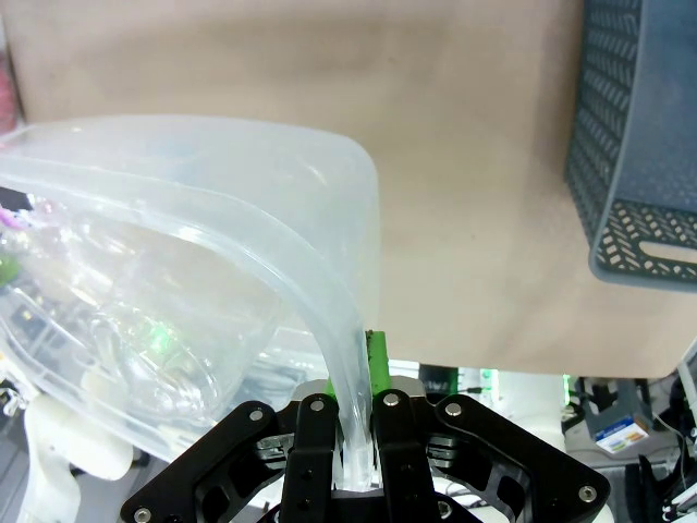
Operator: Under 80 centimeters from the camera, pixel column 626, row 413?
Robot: no
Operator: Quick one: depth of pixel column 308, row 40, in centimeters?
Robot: approximately 29.8 centimeters
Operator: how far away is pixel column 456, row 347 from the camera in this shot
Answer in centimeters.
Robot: approximately 49.7 centimeters
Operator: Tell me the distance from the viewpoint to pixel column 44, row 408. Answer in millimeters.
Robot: approximately 590 millimeters
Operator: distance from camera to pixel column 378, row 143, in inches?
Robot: approximately 13.7 inches
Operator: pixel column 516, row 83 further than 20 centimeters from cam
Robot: yes
